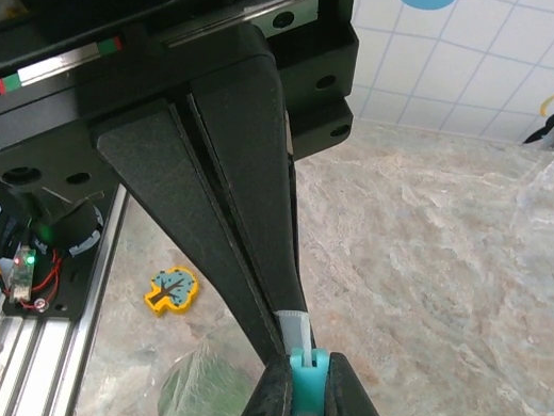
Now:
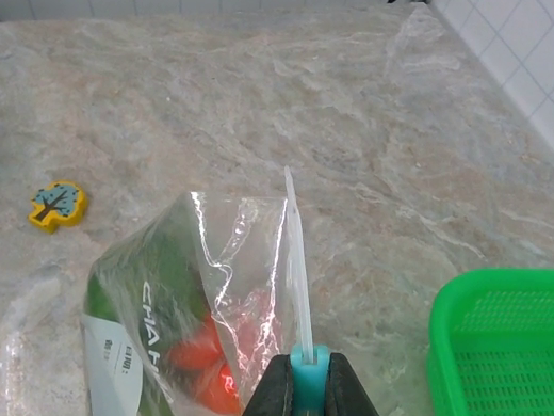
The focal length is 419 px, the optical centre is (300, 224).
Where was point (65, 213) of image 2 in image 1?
[177, 302]
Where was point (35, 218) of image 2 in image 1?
[150, 300]
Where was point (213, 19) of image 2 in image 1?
[354, 129]
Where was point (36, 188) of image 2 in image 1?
[158, 267]
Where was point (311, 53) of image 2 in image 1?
[441, 186]
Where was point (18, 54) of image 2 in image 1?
hidden
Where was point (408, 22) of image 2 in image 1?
[545, 173]
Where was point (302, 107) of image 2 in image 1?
[420, 242]
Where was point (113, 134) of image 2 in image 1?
hidden
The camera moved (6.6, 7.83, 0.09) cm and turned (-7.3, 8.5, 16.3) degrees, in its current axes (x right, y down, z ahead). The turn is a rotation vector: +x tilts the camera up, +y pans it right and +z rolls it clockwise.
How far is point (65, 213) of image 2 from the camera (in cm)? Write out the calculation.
Same point in image 1: (177, 302)
Lens distortion: small
With the camera's turn undone = (177, 302) rotated by (7.3, -8.5, -16.3) degrees = (131, 292)
Shift in y = 292 - 213 = 79 px
Pixels from centre = 292 - 224 = 68 px
Depth = (focal length * move down - pixels from centre * move ahead) / shift = (419 * 7.83 - 68 * 0.09) / 79 = (3280.77 - 6.12) / 79 = 3274.65 / 79 = 41.5 cm
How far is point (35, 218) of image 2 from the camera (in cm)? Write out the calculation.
Same point in image 1: (150, 300)
Lens distortion: small
With the camera's turn undone = (150, 300) rotated by (7.3, -8.5, -16.3) degrees = (102, 299)
Shift in y = 299 - 218 = 81 px
Pixels from centre = 299 - 224 = 75 px
Depth = (focal length * move down - pixels from centre * move ahead) / shift = (419 * 7.83 - 75 * 0.09) / 81 = (3280.77 - 6.75) / 81 = 3274.02 / 81 = 40.4 cm
